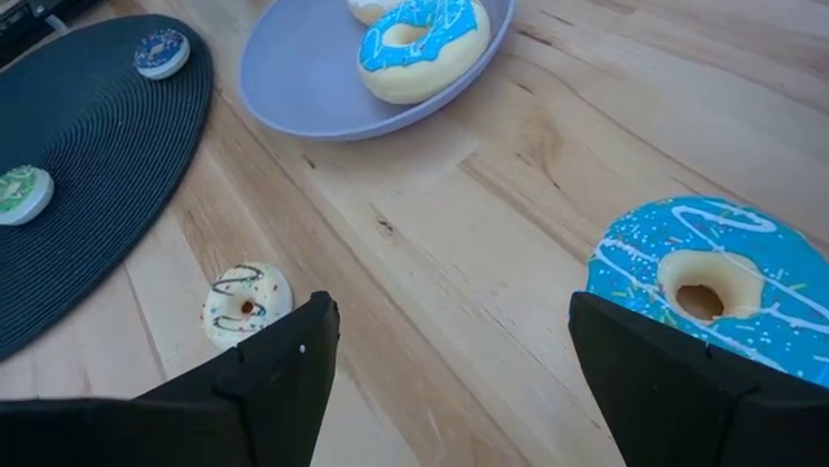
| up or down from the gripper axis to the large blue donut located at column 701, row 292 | down |
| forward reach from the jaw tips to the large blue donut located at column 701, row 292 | 2 inches |
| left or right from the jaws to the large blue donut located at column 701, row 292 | right |
